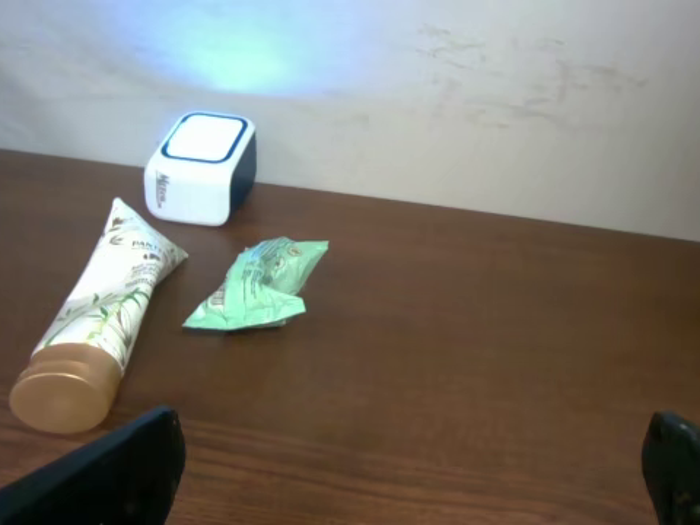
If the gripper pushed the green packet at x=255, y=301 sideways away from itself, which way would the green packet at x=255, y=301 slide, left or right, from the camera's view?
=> Left
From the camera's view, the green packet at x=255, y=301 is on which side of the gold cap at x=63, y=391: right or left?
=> Right
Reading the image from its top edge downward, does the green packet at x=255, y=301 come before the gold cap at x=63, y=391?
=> Yes
